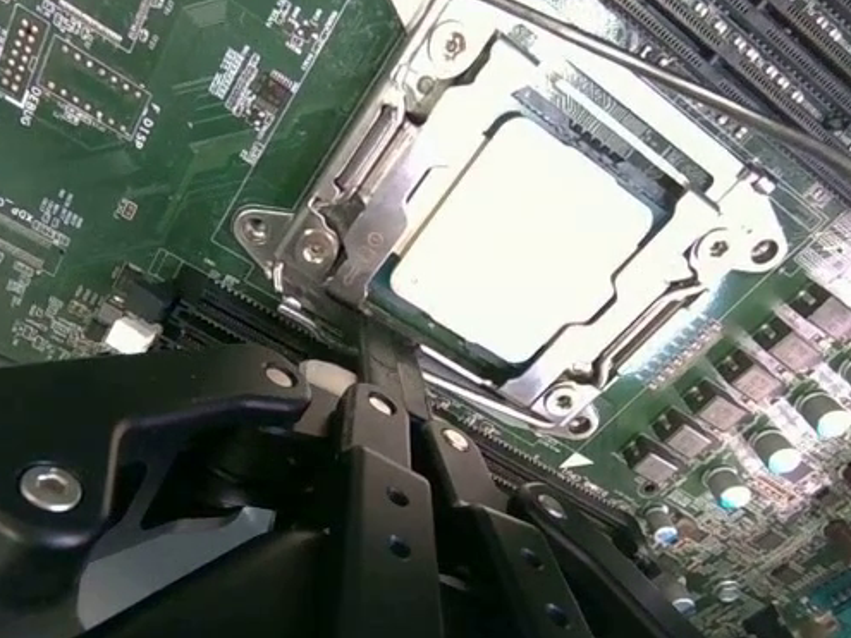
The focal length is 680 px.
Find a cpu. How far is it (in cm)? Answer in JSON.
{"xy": [532, 233], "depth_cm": 13.9}
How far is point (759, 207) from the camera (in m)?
0.140
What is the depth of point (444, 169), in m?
0.133
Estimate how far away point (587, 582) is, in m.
0.105
